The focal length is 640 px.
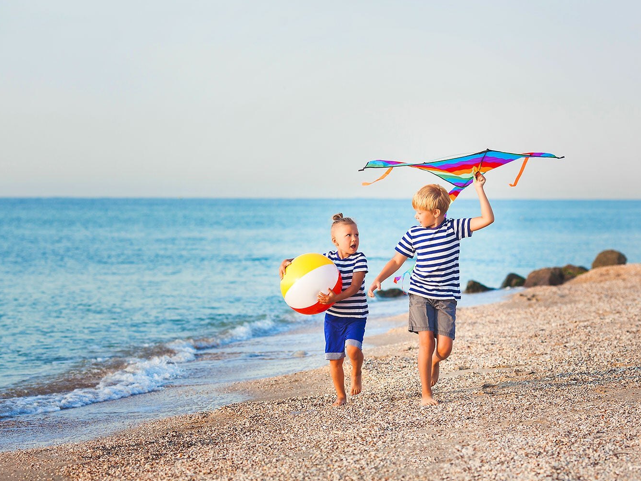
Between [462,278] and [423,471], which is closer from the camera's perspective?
[423,471]

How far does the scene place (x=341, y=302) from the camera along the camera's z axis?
603 cm

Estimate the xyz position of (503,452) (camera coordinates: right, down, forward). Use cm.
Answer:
(127, 147, 436)

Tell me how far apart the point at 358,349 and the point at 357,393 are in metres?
0.76

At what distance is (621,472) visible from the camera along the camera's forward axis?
12.8ft

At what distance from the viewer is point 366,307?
624 centimetres

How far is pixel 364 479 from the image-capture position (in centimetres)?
407

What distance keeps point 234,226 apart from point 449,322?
66.9 meters

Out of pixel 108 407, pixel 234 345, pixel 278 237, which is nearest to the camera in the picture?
pixel 108 407

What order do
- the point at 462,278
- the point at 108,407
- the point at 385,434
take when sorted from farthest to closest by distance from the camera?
the point at 462,278 > the point at 108,407 > the point at 385,434

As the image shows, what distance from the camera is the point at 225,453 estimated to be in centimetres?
494

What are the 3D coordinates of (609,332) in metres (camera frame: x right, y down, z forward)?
(4.43, 1.42, 9.61)

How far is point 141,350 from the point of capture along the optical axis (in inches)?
482

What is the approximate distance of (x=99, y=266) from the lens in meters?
29.5

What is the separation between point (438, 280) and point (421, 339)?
1.89ft

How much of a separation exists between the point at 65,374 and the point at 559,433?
26.4 feet

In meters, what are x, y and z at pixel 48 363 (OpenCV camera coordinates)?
(-4.66, 2.12, 11.09)

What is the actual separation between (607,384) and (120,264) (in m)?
27.8

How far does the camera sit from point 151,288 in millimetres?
21755

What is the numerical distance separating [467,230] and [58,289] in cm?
1899

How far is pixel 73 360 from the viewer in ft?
37.0

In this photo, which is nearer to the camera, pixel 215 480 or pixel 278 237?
pixel 215 480

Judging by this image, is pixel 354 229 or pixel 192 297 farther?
pixel 192 297
